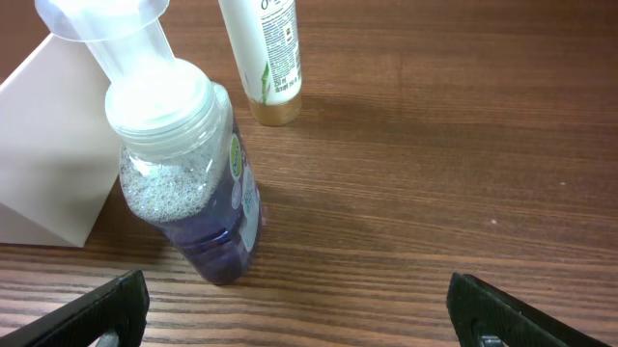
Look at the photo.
When the gripper slides sideways to push the bottle near <193, 173>, which side of the gripper trails, right or left, from the camera's view?

right

Using screen coordinates where y increases downward, is the dy needed to move a cursor from the bottle near <193, 173> to the tube negative or positive?

negative

If a fog effect that thickens with distance were added to this image, which of the bottle near <193, 173> or the tube would look more washed out?

the tube

